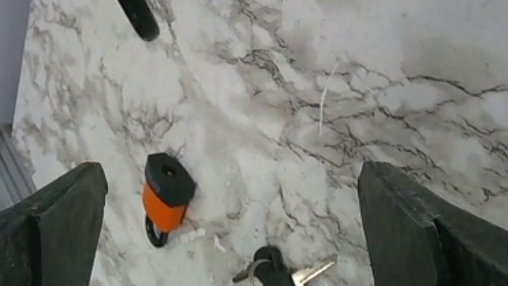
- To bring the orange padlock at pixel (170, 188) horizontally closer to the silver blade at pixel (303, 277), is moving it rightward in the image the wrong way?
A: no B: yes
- A: no
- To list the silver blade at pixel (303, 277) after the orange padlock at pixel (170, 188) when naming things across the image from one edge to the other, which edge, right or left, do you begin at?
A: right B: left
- B: left
